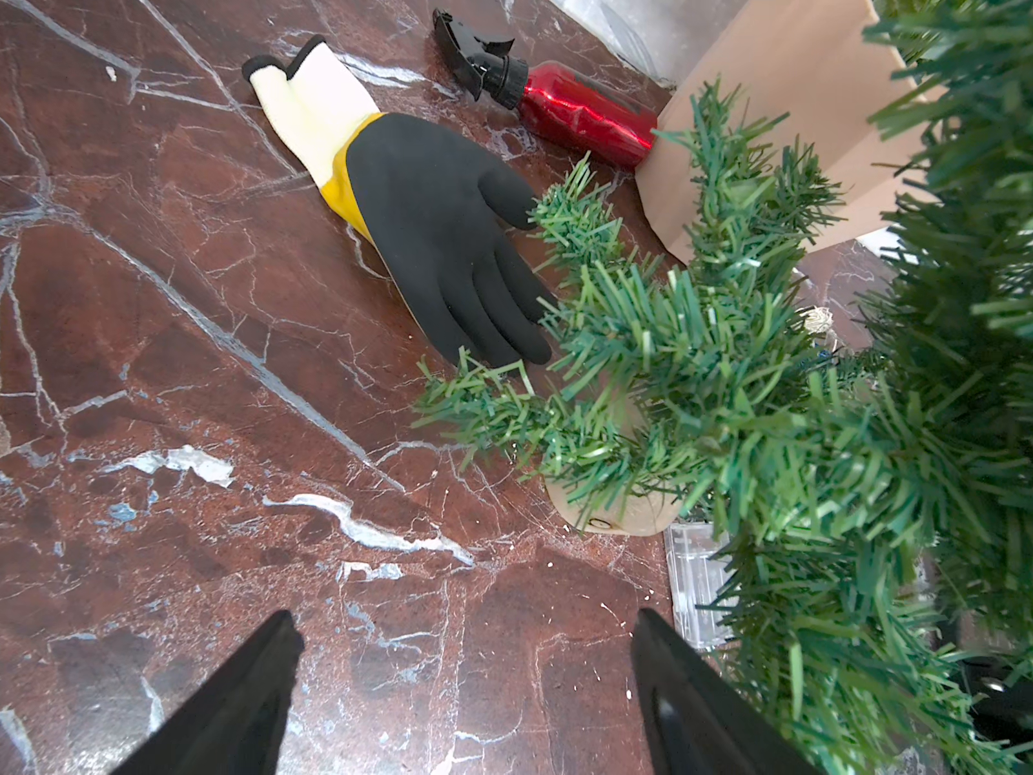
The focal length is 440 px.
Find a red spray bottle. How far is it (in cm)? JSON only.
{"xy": [570, 108], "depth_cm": 34.1}
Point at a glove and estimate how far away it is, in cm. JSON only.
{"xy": [410, 181], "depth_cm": 27.3}
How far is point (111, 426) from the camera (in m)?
0.21
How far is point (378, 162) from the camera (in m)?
0.27
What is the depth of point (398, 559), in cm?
25.1
